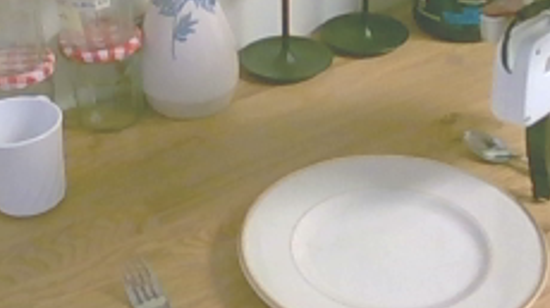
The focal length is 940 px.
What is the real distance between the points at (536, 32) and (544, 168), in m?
0.140
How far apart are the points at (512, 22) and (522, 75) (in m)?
0.042
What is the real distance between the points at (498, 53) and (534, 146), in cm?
11.1
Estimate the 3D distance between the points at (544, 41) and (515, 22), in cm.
3.0
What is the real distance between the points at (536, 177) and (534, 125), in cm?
5.8
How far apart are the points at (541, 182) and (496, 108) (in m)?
0.110
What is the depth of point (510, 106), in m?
0.770
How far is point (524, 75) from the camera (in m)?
0.752
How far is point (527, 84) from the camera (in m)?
0.756
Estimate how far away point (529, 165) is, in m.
0.852
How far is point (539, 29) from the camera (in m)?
0.758
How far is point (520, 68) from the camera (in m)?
0.752
